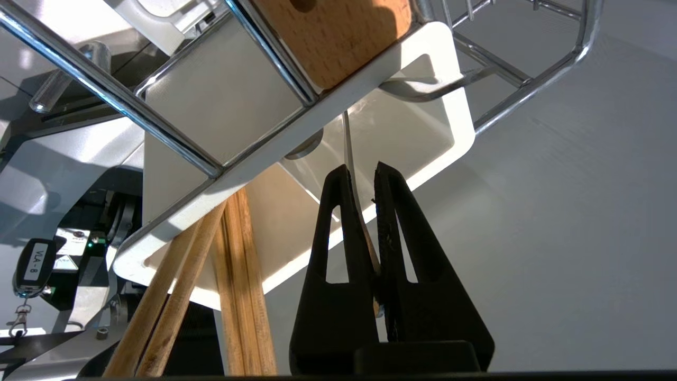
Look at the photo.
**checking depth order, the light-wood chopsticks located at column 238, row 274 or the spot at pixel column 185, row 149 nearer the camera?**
the spot at pixel column 185, row 149

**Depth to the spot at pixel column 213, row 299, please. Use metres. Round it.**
about 0.17 m

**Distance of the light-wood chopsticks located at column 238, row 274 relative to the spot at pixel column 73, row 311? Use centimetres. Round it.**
about 60 cm

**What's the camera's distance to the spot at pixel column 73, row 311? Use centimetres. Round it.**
about 58 cm

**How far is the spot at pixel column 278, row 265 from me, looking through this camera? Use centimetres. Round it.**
about 18 cm

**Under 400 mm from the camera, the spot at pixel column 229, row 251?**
yes

